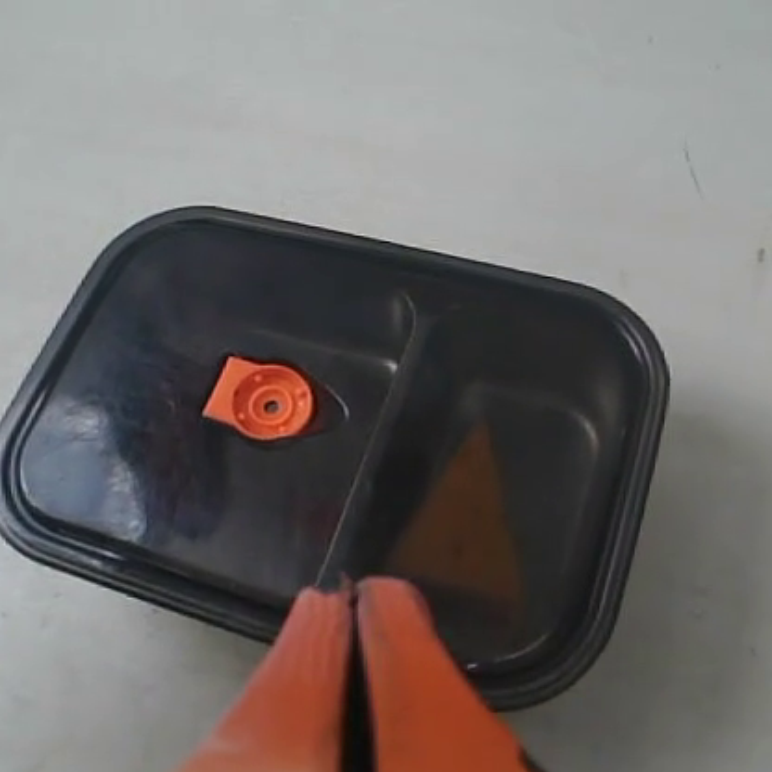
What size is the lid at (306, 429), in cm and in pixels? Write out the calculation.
Actual size ≈ 22.3 cm
Edge pixels: (41, 354), (637, 523)
Size in the image = √((637 - 41)² + (523 - 354)²) = 619 px
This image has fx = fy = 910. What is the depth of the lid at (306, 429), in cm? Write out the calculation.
Depth = focal length × actual size / size in the image = 910 × 22.3 / 619 = 32.8 cm
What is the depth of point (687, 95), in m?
0.450
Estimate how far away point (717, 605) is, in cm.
33.6
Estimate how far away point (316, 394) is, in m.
0.323
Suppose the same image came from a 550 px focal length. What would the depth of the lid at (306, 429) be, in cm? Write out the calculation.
Depth = focal length × actual size / size in the image = 550 × 22.3 / 619 = 19.8 cm
